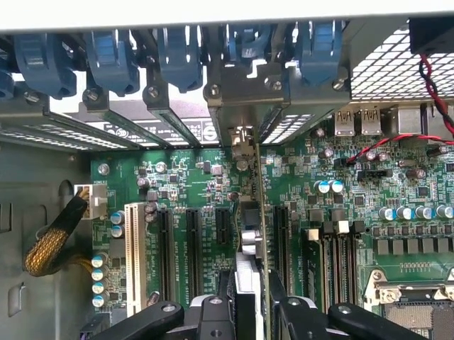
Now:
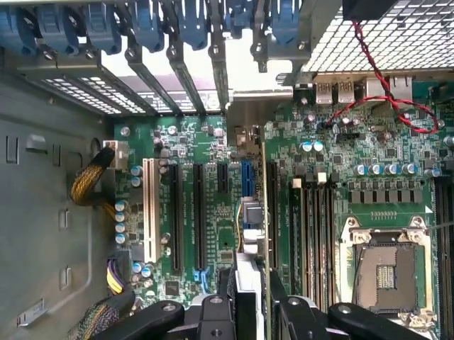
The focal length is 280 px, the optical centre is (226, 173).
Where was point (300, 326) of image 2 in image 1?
on the gripper
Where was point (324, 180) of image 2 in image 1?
[346, 231]
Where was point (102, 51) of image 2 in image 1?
[48, 94]
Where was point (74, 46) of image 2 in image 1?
[4, 90]
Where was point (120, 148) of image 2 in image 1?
[97, 193]
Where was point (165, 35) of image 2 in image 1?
[141, 69]
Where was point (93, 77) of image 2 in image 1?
[43, 124]
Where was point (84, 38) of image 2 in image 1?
[21, 76]
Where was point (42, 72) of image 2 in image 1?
out of view
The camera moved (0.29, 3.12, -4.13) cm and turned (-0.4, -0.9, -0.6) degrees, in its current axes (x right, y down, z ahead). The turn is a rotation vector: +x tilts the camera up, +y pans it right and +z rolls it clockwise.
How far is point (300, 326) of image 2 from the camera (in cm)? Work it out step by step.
In image 1: it moves with the camera, so can't triangulate
Depth ≈ 8.7 cm
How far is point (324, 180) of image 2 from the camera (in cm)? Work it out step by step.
In image 1: (346, 231)
Lens distortion: small
Corrected for the turn = (346, 231) rotated by (0.4, 0.9, 0.6) degrees = (350, 231)
Disparity in y = 231 - 180 = 51 px
Pixels from centre = 231 - 173 = 58 px
Depth = (focal length · move down - pixels from centre · move ahead) / disparity = (280 · 3.12 - 58 · (-4.13)) / 51 = (873.6 - (-239.54)) / 51 = 1113.14 / 51 = 21.8 cm
